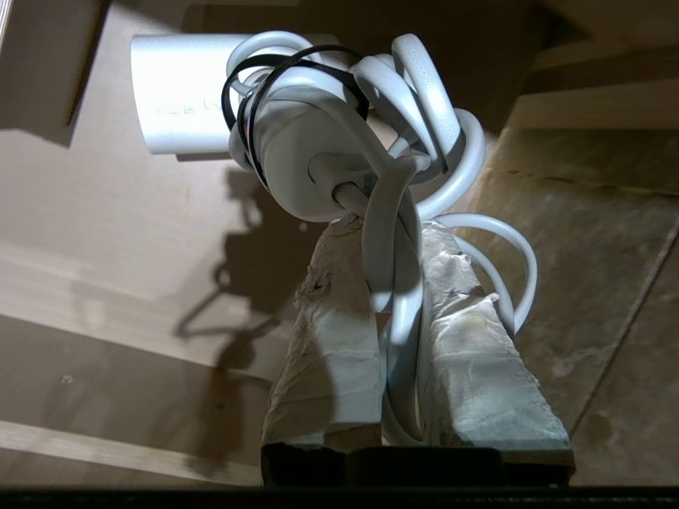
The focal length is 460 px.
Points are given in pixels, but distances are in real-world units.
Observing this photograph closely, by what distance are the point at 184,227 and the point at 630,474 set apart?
371 mm

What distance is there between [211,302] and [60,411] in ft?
0.493

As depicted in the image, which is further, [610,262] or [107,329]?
[107,329]

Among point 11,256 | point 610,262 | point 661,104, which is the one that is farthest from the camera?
point 11,256

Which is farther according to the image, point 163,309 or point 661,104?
point 163,309

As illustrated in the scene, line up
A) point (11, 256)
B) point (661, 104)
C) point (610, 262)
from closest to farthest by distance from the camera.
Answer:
point (661, 104) < point (610, 262) < point (11, 256)

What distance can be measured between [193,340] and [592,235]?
0.353m

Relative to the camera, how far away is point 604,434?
26.9 centimetres

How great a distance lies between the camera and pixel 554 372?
1.051 ft

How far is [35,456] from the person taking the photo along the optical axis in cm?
29.3

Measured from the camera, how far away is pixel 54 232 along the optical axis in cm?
39.0

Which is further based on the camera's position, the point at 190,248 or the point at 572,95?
the point at 190,248

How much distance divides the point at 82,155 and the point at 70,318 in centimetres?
14.3

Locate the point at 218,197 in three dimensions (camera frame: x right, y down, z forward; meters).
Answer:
(-0.108, -0.051, 0.409)

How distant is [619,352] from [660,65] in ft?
0.541

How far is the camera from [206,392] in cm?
40.0

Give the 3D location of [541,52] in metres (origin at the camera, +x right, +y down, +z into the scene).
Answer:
(0.132, -0.132, 0.293)

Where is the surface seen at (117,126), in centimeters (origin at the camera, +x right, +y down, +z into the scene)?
(-18.2, -10.5, 37.9)

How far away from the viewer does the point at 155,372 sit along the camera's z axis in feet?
1.310

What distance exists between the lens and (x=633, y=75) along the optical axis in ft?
0.766

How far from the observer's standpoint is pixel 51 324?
0.404m

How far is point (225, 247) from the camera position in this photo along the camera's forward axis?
16.58 inches

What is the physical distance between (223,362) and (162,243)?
0.422ft
